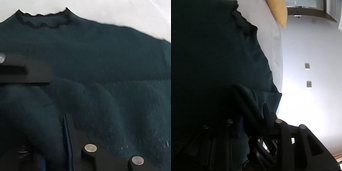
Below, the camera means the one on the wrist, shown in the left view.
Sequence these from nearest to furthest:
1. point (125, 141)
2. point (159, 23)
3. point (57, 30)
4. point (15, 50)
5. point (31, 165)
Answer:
point (31, 165) < point (125, 141) < point (15, 50) < point (57, 30) < point (159, 23)

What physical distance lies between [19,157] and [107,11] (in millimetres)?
316

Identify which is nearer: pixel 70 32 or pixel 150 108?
pixel 150 108

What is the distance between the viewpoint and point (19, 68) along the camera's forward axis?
99 millimetres

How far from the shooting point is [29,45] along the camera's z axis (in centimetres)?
20.8

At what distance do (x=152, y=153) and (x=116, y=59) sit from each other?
0.427 ft

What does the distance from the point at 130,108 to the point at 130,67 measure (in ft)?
0.209

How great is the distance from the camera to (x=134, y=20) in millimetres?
290

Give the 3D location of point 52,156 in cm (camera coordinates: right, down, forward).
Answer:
(-1.7, 4.2, 8.3)

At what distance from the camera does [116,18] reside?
28.8cm

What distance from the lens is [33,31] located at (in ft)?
0.763

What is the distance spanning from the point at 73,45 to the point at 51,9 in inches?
5.35

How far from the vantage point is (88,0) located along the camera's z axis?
13.04 inches

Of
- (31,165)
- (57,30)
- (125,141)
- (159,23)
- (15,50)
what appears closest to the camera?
(31,165)

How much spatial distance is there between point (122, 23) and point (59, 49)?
0.472 feet

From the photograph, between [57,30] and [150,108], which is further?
[57,30]

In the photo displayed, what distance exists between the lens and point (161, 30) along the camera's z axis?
0.278 meters

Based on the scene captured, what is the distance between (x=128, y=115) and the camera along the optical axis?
0.159 m

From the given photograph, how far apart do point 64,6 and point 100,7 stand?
0.080m

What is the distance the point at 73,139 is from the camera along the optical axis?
91mm

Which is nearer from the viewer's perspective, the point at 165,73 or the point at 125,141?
the point at 125,141

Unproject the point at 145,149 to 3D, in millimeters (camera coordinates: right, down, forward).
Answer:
(62, 63, 138)

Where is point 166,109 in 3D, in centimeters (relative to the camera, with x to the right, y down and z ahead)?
(9.8, 2.9, 16.8)
